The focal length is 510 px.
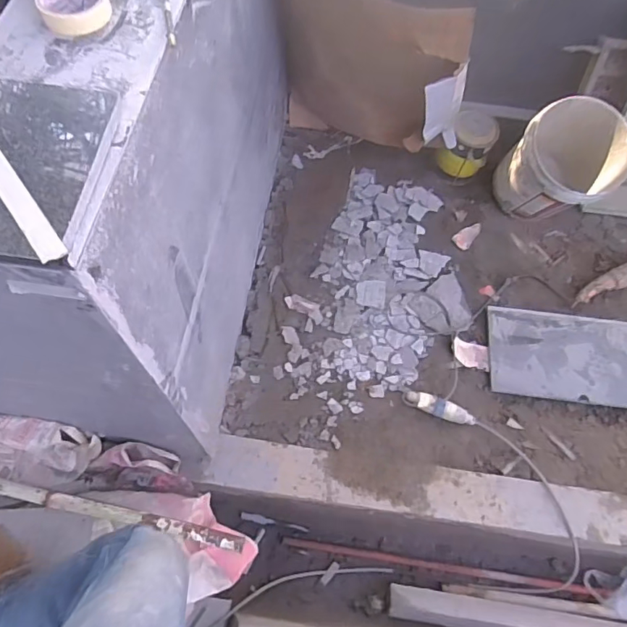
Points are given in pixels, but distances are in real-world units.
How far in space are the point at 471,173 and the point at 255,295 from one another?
79.8 cm

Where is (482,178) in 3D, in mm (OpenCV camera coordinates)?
(548, -438, 1646)

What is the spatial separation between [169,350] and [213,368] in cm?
38.6

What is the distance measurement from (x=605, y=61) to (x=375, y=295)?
2.930 ft

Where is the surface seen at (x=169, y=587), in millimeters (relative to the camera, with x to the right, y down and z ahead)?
(-187, 355, 658)

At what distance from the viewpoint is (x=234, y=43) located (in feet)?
3.031

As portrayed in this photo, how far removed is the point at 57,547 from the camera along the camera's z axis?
3.523 ft

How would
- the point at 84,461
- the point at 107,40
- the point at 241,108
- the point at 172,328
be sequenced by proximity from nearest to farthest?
the point at 107,40 < the point at 172,328 < the point at 241,108 < the point at 84,461

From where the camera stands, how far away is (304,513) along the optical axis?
1.474 metres

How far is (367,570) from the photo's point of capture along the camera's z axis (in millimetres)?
1410

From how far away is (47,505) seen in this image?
1.069 m

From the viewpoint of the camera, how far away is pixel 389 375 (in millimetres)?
1421

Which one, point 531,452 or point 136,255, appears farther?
point 531,452

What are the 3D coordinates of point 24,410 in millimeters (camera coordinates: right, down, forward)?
(-690, 233, 1214)

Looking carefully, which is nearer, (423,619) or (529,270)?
(423,619)

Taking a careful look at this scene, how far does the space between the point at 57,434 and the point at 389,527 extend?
92.2cm

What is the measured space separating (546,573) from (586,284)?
0.827 m

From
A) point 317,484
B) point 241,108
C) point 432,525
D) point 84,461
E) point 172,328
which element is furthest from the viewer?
point 432,525

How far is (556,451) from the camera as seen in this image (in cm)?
134.9

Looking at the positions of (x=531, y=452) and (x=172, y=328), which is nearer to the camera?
(x=172, y=328)

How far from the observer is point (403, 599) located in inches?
53.40

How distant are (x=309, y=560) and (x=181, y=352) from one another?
84.9cm

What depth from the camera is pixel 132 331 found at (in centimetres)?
66.9
